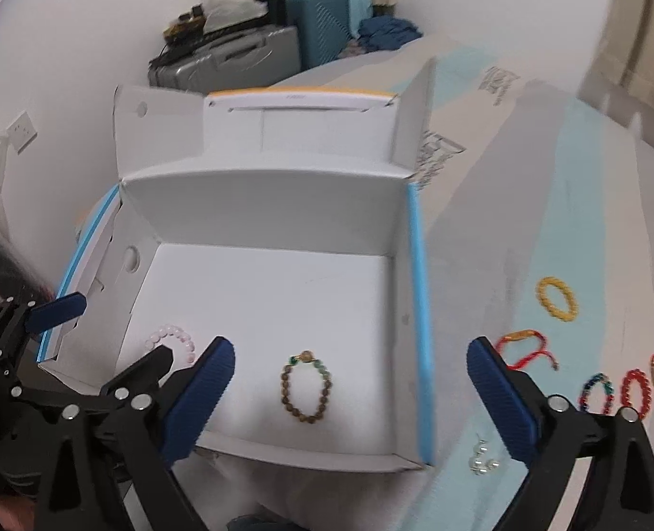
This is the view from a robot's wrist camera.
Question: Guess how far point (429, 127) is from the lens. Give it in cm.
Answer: About 53.4 centimetres.

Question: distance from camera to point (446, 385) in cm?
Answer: Maybe 25.6 centimetres.

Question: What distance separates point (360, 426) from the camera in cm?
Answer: 24.3 centimetres or so.

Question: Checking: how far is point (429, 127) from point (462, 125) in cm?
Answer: They're about 8.7 centimetres apart.

